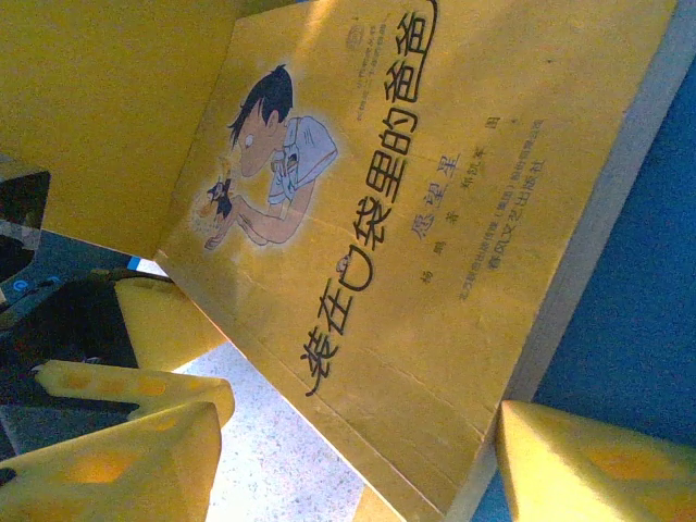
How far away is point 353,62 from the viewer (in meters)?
0.15

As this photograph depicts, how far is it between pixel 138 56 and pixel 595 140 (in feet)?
0.69

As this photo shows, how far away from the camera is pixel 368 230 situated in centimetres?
12.9

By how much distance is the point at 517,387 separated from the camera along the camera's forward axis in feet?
0.30

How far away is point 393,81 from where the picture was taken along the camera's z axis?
0.14 meters

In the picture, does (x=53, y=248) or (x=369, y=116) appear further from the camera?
(x=53, y=248)

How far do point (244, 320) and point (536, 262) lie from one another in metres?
0.11

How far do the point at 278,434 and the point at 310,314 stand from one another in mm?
261

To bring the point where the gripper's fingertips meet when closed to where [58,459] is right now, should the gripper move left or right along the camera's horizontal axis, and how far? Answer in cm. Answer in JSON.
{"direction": "left", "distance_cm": 4.7}

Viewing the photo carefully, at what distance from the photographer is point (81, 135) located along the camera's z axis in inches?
7.99

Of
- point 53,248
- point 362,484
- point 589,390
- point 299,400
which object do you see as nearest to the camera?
point 589,390

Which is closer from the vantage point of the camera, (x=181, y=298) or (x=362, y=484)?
(x=181, y=298)

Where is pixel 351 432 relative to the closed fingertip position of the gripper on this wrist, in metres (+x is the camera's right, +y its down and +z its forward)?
(-0.001, 0.009, 0.018)

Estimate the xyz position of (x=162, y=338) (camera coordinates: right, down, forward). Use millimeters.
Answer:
(-96, 38, 217)

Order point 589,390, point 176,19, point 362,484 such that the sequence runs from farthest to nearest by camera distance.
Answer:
point 362,484, point 176,19, point 589,390

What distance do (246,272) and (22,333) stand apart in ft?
0.29

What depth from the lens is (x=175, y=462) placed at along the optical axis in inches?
2.83

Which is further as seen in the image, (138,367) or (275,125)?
(138,367)

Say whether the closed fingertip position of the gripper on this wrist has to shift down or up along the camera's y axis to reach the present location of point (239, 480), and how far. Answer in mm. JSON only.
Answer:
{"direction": "down", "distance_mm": 156}

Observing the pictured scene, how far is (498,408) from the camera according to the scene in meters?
0.09

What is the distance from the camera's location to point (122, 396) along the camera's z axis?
136 millimetres

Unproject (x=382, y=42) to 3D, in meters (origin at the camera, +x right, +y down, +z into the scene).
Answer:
(0.011, -0.075, 0.142)

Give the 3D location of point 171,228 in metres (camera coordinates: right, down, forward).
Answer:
(-0.098, -0.020, 0.233)

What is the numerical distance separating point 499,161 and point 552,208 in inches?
0.74

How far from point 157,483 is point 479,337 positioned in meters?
0.07

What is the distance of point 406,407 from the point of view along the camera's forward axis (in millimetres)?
104

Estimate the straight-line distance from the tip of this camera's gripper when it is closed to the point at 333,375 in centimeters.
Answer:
3.1
